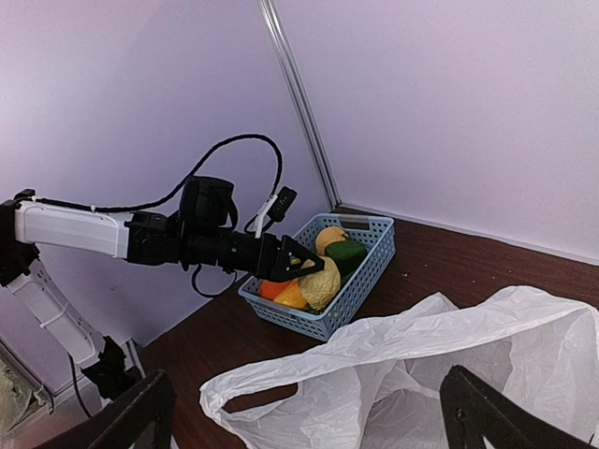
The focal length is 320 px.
what is distance between pixel (195, 409) and pixel (169, 96)
(A) 26 in
(B) 121 in
(C) 56 in
A

Please report the distance between the lens and pixel (169, 96).
(A) 26 in
(B) 41 in
(C) 66 in
(D) 16 in
A

From where this photo was taken, how far away is pixel (500, 258)?
(A) 11 in
(B) 21 in
(C) 43 in
B

Who is nearer to the camera, pixel (176, 200) or pixel (479, 338)?
(A) pixel (479, 338)
(B) pixel (176, 200)
A

What is the distance between the camera and pixel (195, 409)?
(A) 18 in
(B) 39 in
A

